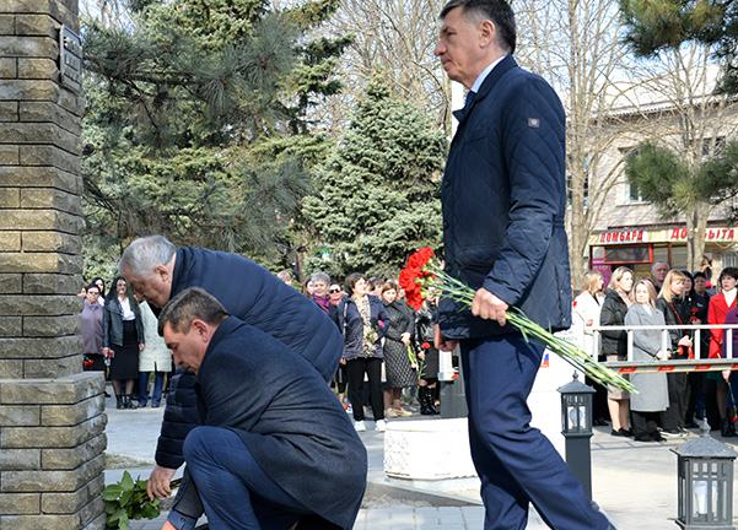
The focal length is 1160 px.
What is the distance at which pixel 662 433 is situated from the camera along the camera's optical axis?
13586 mm

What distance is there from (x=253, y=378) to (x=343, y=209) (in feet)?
74.1

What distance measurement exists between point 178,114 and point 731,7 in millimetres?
6056

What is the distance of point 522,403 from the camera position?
14.9 ft

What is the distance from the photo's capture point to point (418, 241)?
2689 centimetres

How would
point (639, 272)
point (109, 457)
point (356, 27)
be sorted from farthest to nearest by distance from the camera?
point (639, 272), point (356, 27), point (109, 457)

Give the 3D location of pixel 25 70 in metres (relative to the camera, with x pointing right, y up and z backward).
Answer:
(-1.54, 0.87, -5.27)

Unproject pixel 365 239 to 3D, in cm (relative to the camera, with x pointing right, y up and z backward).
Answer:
(-8, 58, -2682)

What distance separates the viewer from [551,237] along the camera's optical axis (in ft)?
14.7

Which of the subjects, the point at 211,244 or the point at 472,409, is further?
the point at 211,244

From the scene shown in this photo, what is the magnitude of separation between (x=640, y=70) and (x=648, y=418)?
2463 centimetres

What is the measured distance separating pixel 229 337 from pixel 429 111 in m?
32.1

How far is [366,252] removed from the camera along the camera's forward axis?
26942mm

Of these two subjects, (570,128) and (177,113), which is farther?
(570,128)

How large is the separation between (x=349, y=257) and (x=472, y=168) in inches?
885

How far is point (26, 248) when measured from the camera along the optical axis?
5251 millimetres

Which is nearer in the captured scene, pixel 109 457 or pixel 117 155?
pixel 109 457

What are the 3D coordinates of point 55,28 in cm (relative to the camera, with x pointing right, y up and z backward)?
(-142, 107, -535)

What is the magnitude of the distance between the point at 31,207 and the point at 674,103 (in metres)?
34.9

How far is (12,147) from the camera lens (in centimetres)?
528

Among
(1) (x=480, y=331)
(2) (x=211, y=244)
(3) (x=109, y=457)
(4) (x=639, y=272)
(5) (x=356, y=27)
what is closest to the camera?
(1) (x=480, y=331)

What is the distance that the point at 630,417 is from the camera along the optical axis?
1313 cm

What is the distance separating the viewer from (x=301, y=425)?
16.5ft
